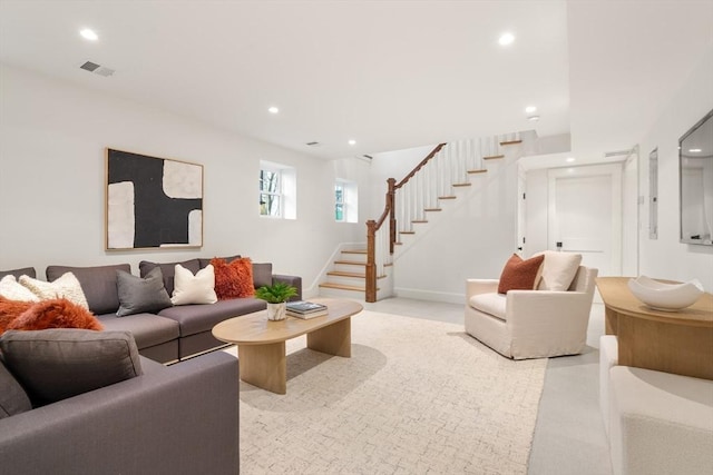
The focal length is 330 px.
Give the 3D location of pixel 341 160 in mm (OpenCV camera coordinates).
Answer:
(-294, -1502, 6484)

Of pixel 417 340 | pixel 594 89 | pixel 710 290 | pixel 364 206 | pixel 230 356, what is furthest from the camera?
pixel 364 206

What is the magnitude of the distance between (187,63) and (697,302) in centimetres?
358

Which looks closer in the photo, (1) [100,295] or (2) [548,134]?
(1) [100,295]

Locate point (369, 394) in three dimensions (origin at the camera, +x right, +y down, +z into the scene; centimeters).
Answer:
(9, 108, 228)

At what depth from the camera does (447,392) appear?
2322 mm

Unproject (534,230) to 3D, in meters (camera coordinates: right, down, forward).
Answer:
(2.88, -0.11, 5.38)

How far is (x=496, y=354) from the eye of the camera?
3023 millimetres

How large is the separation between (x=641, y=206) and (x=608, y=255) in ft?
4.66

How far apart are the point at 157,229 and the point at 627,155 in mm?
5831

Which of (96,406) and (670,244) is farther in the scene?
(670,244)

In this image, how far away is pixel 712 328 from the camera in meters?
1.50

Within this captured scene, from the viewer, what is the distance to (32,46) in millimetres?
2348

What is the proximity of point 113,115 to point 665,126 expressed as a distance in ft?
16.1

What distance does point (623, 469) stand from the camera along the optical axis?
1.29 m

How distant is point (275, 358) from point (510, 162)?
4.28 m

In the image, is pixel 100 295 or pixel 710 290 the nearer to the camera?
pixel 710 290

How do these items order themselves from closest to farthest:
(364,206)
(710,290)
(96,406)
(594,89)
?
(96,406), (710,290), (594,89), (364,206)

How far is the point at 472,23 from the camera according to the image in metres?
2.07

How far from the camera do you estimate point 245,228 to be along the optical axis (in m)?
4.48

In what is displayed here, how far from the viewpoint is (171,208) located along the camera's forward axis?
3.60 metres

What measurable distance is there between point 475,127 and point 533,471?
11.5ft

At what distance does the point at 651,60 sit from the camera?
2.08 metres
